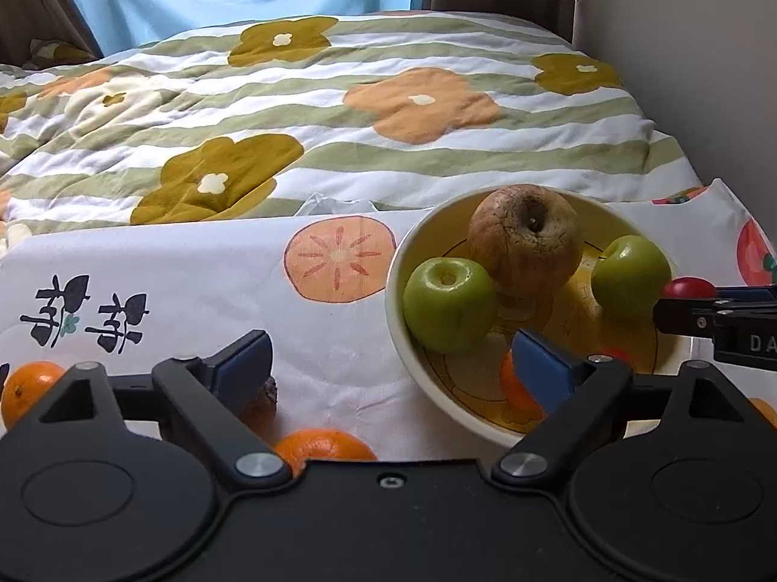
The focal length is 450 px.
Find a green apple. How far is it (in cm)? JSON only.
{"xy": [451, 302], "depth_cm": 23.2}
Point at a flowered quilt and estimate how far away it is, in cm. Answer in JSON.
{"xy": [411, 110], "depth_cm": 81.0}
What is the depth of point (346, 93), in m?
0.857
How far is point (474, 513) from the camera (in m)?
0.053
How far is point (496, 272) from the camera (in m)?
0.254
